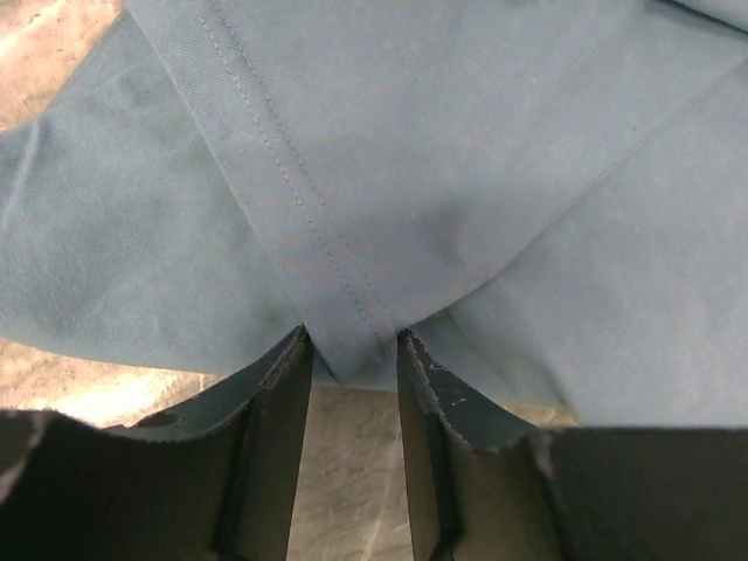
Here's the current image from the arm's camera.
From the lens, the cloth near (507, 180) is about 0.150 meters away.
With respect to the gripper tips, the lateral displacement of the cloth is 0.050 meters right.
